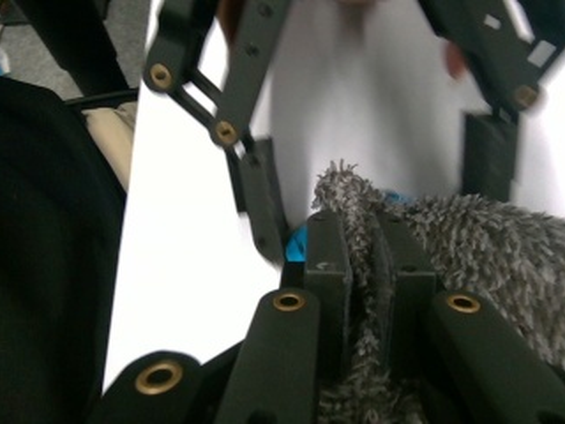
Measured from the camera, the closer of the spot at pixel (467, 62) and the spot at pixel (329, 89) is the spot at pixel (467, 62).
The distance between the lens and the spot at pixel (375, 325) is 3.1 in.
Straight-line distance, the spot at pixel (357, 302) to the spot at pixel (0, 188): 9.3 in.
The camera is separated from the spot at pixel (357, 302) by 3.2 in.
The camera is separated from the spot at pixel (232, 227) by 6.1 in.
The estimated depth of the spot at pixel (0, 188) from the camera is 9.2 in.
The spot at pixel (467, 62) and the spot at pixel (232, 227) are 3.9 in apart.
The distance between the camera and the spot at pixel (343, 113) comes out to 6.4 in.
